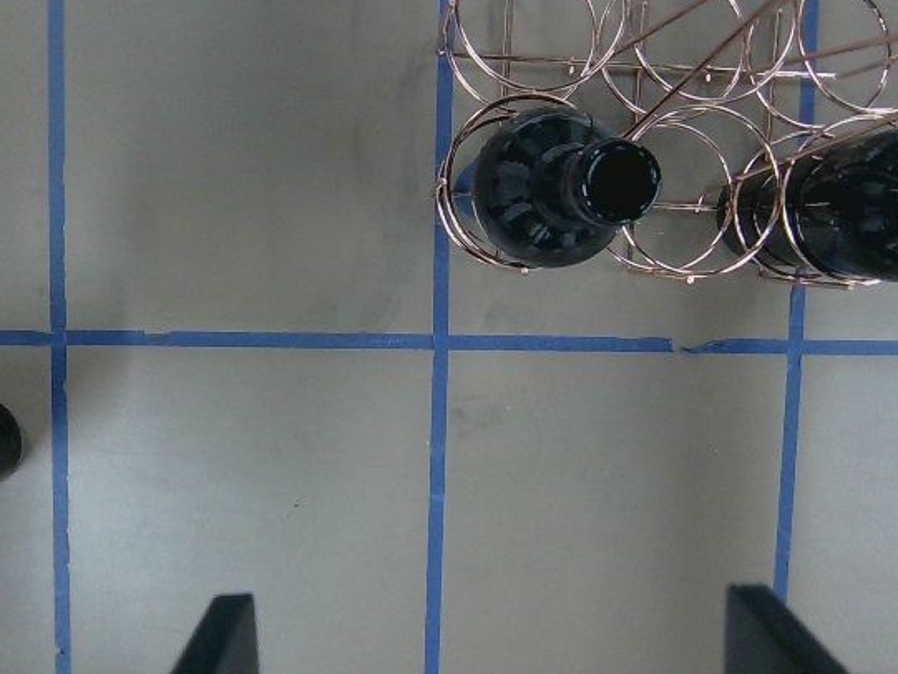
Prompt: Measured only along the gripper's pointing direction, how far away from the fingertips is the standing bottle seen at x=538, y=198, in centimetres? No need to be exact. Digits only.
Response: 15

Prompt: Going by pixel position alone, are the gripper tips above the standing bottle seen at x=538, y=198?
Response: no

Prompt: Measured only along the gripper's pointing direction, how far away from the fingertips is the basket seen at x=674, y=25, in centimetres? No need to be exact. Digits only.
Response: 35

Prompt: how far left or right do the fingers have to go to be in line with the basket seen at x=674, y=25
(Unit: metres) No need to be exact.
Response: 0.15 to the right

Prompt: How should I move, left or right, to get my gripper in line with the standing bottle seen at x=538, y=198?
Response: right

